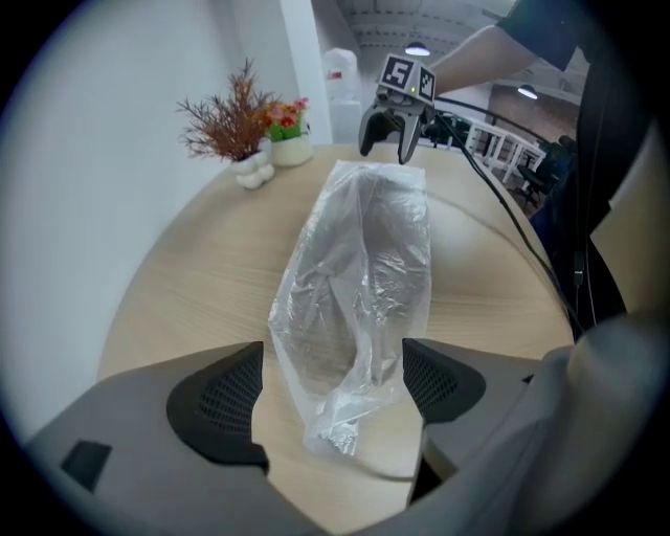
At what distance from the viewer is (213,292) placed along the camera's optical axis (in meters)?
0.213

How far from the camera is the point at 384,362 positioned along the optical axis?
0.459 ft

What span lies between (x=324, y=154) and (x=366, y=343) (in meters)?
0.533

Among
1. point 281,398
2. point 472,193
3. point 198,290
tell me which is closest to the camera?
point 281,398

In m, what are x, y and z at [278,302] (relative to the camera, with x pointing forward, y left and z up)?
(0.191, 0.067, -0.046)

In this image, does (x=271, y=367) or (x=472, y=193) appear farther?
(x=472, y=193)

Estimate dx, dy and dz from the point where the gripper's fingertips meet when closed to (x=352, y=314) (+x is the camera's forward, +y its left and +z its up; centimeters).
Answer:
(6.1, -1.4, -0.2)

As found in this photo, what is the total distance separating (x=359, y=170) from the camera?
14.03 inches

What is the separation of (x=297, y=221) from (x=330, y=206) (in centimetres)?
6.6

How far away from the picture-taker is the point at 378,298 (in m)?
0.178

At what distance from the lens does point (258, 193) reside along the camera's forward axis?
362mm

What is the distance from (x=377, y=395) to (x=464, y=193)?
40.9 cm

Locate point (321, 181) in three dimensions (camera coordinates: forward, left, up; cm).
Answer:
(34.6, 2.4, 19.6)

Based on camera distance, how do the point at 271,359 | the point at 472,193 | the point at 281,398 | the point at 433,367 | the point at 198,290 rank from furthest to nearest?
the point at 472,193
the point at 198,290
the point at 271,359
the point at 281,398
the point at 433,367

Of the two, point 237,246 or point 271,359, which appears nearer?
point 271,359

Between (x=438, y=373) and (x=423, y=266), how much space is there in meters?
0.168

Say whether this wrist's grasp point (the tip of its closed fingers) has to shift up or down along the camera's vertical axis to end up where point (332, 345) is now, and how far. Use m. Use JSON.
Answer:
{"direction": "down", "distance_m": 0.031}

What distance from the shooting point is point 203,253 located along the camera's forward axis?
26.6cm

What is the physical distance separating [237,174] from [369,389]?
19.68 inches

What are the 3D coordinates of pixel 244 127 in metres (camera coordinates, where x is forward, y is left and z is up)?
(0.255, 0.193, 0.304)

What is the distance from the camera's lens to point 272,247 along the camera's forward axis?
0.808 feet

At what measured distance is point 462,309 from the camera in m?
0.155

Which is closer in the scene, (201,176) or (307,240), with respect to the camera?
(307,240)

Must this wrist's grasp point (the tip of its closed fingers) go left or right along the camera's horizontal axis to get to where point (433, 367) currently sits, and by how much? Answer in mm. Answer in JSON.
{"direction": "right", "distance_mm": 35}

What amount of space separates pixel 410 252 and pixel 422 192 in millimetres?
170

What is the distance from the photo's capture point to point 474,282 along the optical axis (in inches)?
6.70

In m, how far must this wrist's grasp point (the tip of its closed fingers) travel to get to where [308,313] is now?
0.077
